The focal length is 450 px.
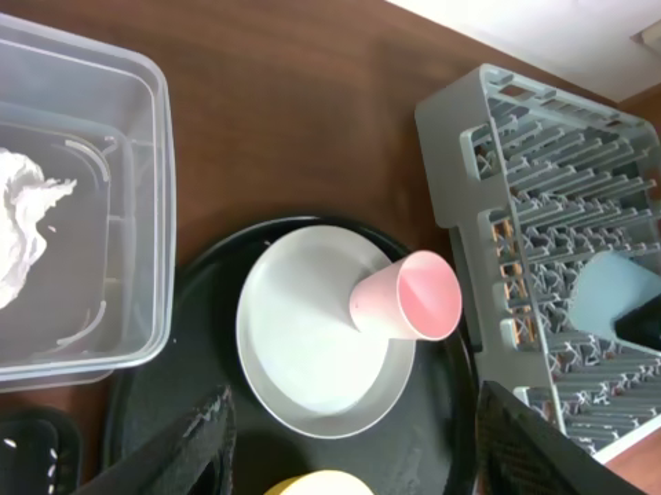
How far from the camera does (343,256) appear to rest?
447 mm

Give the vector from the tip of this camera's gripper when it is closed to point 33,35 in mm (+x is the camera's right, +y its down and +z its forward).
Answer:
(-169, -152, 162)

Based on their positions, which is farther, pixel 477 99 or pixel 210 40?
pixel 477 99

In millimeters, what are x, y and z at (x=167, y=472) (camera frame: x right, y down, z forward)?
(-23, 32, 64)

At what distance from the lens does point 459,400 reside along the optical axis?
484 millimetres

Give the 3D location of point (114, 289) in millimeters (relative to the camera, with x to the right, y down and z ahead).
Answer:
(-157, 31, 336)

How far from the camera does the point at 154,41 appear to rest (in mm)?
407

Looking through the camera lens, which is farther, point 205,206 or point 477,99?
point 477,99

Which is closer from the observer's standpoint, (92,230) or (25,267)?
(25,267)

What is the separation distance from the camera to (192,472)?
73mm

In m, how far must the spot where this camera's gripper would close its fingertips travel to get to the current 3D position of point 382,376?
0.355

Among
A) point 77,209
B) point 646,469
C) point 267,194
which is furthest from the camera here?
point 646,469

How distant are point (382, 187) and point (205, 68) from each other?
219 millimetres

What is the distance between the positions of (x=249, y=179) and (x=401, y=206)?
0.185m

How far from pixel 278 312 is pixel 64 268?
0.165m

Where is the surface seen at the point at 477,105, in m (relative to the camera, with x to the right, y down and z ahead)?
(0.166, -0.161, 0.494)

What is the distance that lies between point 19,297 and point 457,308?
1.084 ft

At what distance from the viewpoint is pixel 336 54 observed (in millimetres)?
523

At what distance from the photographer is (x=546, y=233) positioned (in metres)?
0.633

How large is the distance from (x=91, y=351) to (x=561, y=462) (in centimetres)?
32.7

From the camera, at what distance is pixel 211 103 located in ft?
1.380

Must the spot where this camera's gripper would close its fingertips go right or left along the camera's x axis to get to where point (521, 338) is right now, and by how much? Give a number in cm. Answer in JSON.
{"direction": "right", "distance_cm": 19.5}

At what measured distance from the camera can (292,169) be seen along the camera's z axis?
451mm

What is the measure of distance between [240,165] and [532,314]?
1.061ft

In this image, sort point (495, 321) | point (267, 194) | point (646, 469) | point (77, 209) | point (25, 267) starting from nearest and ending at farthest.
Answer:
point (25, 267), point (77, 209), point (267, 194), point (495, 321), point (646, 469)

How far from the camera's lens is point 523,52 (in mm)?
738

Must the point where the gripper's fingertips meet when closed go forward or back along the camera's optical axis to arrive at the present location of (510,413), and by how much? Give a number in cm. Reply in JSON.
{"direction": "back", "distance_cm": 2.0}
